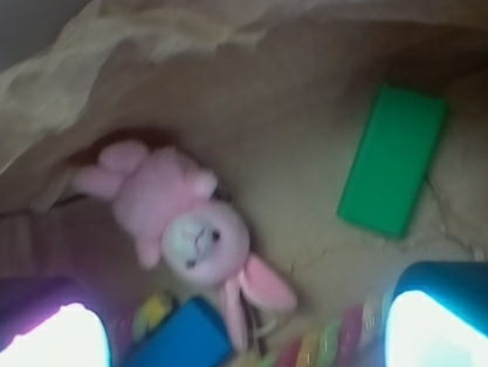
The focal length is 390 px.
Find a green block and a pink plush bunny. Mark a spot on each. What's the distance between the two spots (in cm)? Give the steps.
Green block: pixel (405, 120), depth ≈ 15.4 cm
Pink plush bunny: pixel (158, 192), depth ≈ 15.7 cm
Offset in the image plane ≈ 10.4 cm
Depth offset = 15.7 - 15.4 = 0.3 cm
Straight-line distance = √(offset in the image plane² + depth offset²) = √(10.4² + 0.3²) = 10.4 cm
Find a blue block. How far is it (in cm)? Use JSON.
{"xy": [187, 348], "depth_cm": 16.8}
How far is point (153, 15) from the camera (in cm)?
9.1
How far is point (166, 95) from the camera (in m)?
0.16
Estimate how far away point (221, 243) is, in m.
0.15
